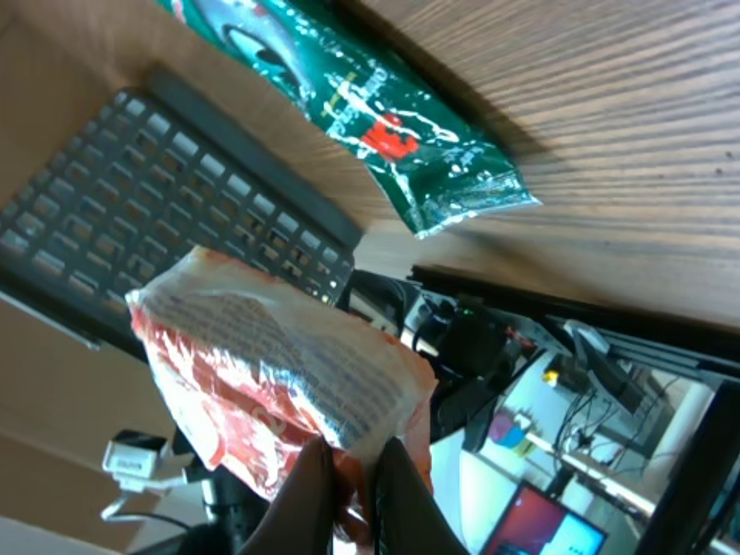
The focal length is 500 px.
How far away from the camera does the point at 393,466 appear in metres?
0.078

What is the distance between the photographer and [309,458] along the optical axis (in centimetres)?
7.9

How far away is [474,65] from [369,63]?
2.20 inches

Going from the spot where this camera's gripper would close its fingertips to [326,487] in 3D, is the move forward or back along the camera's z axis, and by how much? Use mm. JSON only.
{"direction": "back", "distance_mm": 22}

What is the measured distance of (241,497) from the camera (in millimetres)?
407

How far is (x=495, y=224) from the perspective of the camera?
1.261 ft

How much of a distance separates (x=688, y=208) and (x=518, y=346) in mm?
295

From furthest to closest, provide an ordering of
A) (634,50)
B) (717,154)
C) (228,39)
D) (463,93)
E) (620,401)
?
(620,401), (228,39), (463,93), (717,154), (634,50)

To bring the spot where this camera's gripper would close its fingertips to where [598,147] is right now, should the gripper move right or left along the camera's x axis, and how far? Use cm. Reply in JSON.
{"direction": "right", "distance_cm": 10.9}

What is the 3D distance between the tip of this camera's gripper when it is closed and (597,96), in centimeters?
18.2

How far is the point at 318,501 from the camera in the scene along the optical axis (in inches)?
2.68

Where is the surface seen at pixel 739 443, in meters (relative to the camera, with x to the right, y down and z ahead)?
(0.229, 0.103, 0.314)

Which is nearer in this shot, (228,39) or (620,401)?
(228,39)

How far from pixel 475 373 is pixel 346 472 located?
434 millimetres

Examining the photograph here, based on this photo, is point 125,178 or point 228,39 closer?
point 228,39

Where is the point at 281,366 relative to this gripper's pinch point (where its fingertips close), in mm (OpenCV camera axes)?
(-14, -17, 2)

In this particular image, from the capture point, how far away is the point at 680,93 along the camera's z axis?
0.591ft

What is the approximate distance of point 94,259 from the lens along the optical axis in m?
0.498

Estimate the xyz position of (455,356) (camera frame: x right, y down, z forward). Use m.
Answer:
(0.087, 0.081, 0.513)

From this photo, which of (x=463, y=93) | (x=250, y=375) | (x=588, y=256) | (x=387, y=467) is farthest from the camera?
(x=588, y=256)

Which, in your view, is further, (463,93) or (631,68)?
(463,93)

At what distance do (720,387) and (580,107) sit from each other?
23.4 centimetres

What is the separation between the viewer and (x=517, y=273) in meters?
0.450

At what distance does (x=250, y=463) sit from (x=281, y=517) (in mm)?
64

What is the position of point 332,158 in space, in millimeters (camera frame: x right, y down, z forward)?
(-36, -112, 470)

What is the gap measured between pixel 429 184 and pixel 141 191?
335mm

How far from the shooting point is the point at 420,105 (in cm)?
26.2
